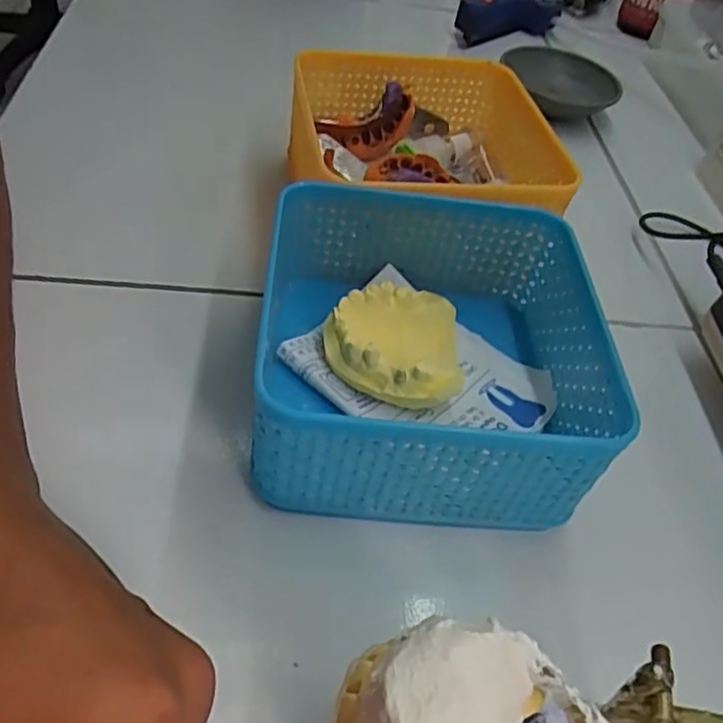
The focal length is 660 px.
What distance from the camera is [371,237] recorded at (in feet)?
1.03

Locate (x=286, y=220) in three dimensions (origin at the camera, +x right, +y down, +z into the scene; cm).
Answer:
(-3.5, -6.5, 30.2)

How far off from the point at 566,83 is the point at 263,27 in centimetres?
30.2

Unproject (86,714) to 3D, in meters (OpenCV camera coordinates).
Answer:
(-0.057, 0.073, 0.135)

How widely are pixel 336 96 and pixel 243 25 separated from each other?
316 millimetres

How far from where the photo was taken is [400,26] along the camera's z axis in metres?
0.68

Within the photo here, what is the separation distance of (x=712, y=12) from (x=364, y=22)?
30.4 cm

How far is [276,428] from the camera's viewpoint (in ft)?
0.72

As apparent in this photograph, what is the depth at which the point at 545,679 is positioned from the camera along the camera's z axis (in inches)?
6.46

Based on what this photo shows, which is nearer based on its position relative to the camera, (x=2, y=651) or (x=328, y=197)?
(x=2, y=651)

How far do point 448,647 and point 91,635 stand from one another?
0.08 meters

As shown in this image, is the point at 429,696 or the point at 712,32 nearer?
the point at 429,696

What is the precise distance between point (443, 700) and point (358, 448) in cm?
9.1

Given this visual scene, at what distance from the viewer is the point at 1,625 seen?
143 millimetres

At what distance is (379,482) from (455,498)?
0.097 feet

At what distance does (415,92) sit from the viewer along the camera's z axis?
16.15 inches

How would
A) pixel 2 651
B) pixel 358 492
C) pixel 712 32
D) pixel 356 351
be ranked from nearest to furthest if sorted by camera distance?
pixel 2 651, pixel 358 492, pixel 356 351, pixel 712 32

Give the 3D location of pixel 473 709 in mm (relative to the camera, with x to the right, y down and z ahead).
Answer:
(25, 77, 147)

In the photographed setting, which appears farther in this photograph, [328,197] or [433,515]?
[328,197]

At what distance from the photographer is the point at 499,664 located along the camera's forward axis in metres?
0.16

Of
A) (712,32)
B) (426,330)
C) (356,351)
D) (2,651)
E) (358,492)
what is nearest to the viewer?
(2,651)

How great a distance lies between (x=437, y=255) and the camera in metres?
0.32

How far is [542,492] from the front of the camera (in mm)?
243
